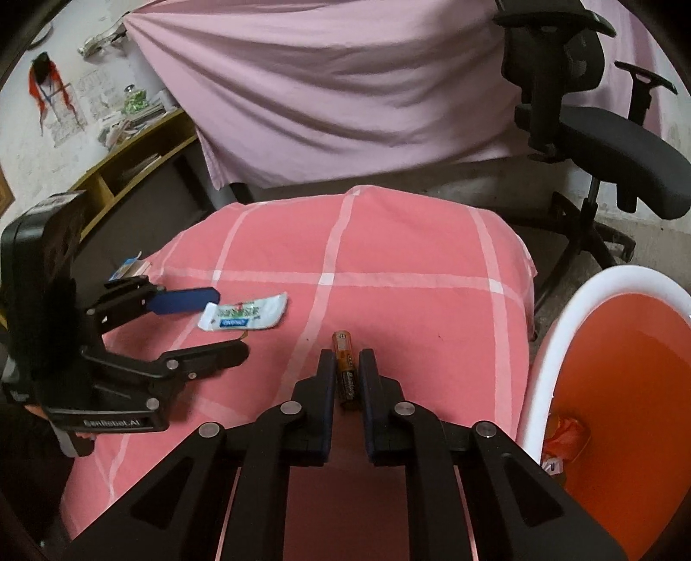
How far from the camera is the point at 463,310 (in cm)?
12.9

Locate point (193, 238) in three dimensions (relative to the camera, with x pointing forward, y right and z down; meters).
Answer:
(0.256, -0.164, -0.054)

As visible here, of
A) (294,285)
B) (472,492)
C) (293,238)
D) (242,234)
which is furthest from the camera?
(242,234)

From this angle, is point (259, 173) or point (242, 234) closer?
point (242, 234)

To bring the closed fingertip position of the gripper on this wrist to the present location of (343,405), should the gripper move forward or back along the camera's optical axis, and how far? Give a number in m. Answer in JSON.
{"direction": "back", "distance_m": 0.020}

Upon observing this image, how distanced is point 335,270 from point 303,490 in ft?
0.418

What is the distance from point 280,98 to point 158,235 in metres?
0.842

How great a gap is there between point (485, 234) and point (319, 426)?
0.163 metres

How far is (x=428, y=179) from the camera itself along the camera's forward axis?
88.1 centimetres

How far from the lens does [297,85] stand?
2.147ft

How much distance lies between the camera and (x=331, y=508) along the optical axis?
7.9 cm

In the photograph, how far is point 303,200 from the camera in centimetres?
23.6

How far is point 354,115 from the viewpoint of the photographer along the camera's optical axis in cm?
70.5

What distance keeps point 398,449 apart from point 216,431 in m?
0.053

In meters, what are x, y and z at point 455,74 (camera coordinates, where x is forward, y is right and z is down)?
(0.530, 0.327, -0.620)

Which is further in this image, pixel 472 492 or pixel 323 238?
pixel 323 238

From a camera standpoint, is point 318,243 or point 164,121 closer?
point 318,243

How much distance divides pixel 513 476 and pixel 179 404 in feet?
0.556

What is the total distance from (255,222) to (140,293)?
120 millimetres

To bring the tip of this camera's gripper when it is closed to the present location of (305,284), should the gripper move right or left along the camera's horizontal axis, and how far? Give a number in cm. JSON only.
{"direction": "left", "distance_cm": 2.5}

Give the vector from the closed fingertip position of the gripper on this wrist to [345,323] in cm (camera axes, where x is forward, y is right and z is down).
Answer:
(1.4, 0.0, -1.7)

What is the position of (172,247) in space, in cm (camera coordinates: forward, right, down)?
(26.4, -20.0, -4.7)

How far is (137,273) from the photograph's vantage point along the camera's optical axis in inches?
10.87

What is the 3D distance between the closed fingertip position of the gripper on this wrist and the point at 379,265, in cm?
6.4

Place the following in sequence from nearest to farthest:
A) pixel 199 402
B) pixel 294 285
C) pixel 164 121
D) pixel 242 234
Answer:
pixel 199 402, pixel 294 285, pixel 242 234, pixel 164 121

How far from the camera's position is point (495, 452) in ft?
0.174

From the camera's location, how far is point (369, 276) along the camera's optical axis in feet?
0.521
